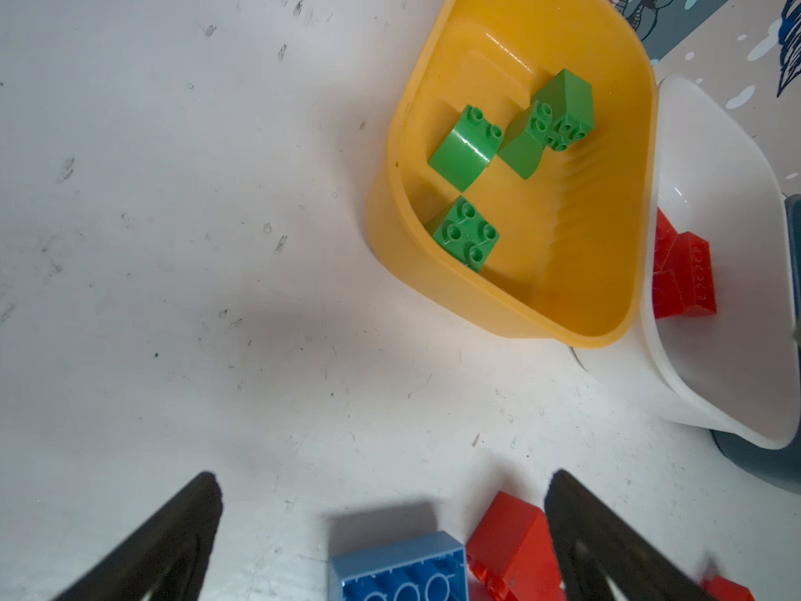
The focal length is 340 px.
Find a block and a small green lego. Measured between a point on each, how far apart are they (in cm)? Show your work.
Block: pixel (418, 568), depth ≈ 16.3 cm
Small green lego: pixel (458, 228), depth ≈ 17.7 cm
Offset in the image plane ≈ 15.8 cm
Depth offset = 17.7 - 16.3 = 1.4 cm
Straight-line distance = √(offset in the image plane² + depth offset²) = √(15.8² + 1.4²) = 15.9 cm
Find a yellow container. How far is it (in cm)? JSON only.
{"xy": [558, 284], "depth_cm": 23.4}
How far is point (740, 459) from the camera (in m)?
0.28
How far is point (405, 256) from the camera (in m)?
0.17
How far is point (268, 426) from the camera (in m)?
0.17
